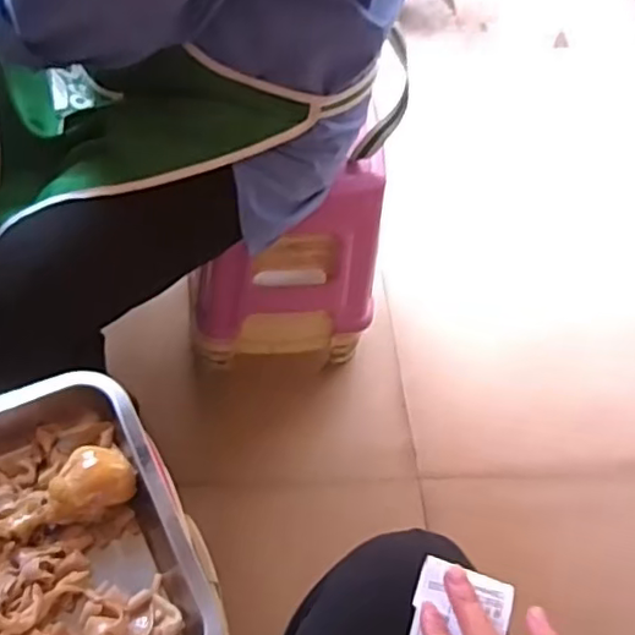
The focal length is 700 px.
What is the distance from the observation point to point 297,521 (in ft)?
3.636

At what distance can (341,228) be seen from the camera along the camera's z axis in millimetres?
1091

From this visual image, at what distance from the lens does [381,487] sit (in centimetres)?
112.1

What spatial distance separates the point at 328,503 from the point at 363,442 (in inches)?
4.50

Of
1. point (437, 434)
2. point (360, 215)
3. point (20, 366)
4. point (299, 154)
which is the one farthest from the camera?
point (437, 434)

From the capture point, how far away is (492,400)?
3.959 feet

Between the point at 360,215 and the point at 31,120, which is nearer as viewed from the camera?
the point at 31,120

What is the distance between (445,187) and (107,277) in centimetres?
112.2

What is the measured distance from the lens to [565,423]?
1.182 m

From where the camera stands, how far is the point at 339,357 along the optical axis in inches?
45.20

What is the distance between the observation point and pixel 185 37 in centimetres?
64.2

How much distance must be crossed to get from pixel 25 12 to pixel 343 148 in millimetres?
336

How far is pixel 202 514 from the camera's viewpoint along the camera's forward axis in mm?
1093

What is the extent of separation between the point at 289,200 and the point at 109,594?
0.468 m

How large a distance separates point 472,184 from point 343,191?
0.716 meters

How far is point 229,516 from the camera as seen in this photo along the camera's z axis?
43.13 inches

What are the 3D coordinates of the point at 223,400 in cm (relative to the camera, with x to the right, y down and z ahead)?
(-15.8, 14.1, 113.0)

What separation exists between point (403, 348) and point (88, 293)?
660 mm

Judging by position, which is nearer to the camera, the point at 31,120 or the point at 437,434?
the point at 31,120

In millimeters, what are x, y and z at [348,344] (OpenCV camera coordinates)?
(41, 52, 1148)

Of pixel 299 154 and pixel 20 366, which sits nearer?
pixel 20 366

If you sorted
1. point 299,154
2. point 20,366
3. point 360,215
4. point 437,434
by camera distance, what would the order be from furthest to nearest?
point 437,434
point 360,215
point 299,154
point 20,366

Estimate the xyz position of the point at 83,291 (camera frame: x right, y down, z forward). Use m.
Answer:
(-0.242, -0.024, 0.704)
